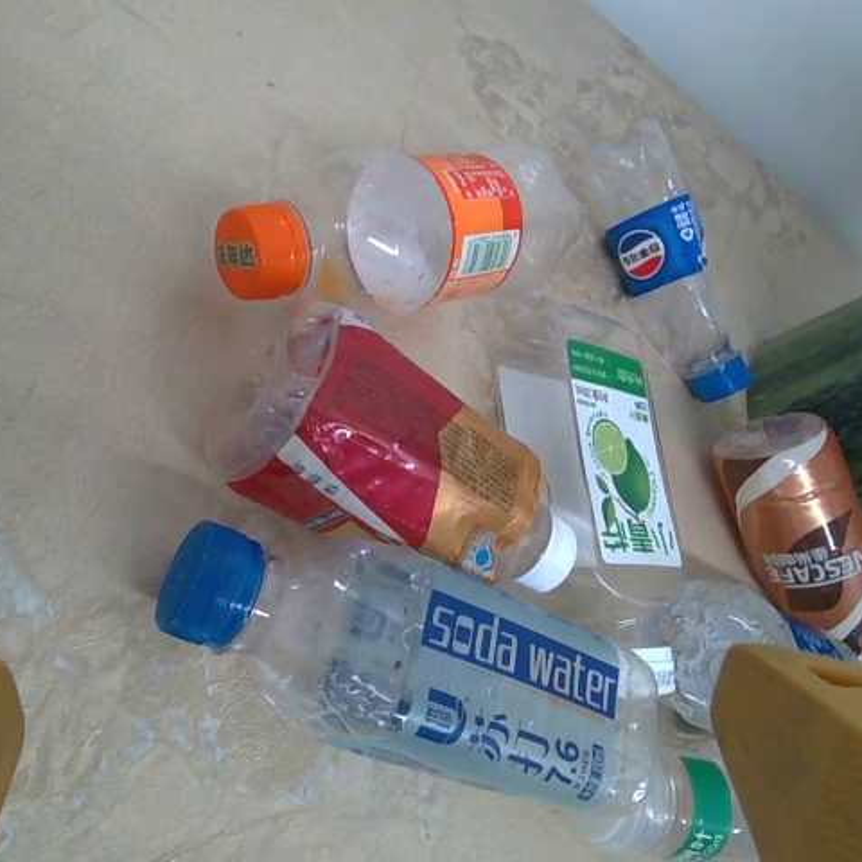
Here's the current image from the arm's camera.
Prompt: left or right for the lime-labelled bottle near (x=620, y=449)
Response: right

Prompt: how much do i slide the jaws over and up or down so they're lined up on the orange-capped bottle near (x=397, y=225)
In centimetres, please.
Response: right: 1.3 / up: 2.9

Prompt: Tell me the sideways distance I'd have to cover to line up with the blue-labelled bottle near (x=667, y=252). In centimetres, please.
Response: right: 16.3

Prompt: Which side of the fingers is the red-labelled bottle near (x=381, y=449) on, and how far over? In centimetres, please.
Response: right: 0.6

Prompt: Please report the left/right offset of the brown bottle near (x=796, y=530) from the gripper. In centimetres, please.
Response: right: 22.1

Prompt: Quick check: fingertips to the red-labelled bottle near (x=381, y=449), along the approach axis, how far? In centimetres, please. Number only.
Response: 10.5

Prompt: How much does the wrist need to advance for the fingertips to be even with the orange-capped bottle near (x=397, y=225)? In centimetres, please. Number only.
Response: 17.2

